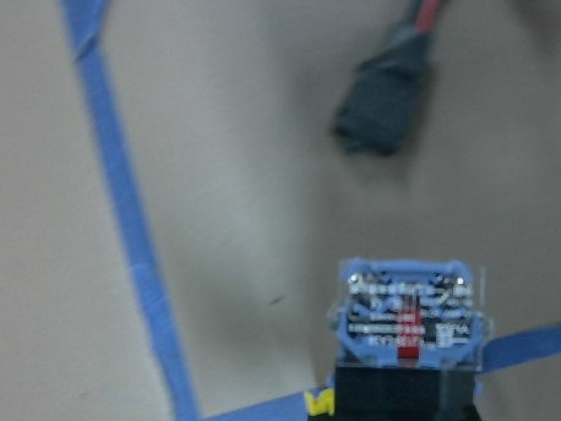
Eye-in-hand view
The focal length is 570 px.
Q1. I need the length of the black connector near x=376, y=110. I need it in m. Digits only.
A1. 0.041

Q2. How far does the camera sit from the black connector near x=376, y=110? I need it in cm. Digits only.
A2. 19.4

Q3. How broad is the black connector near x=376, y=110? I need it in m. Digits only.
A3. 0.022

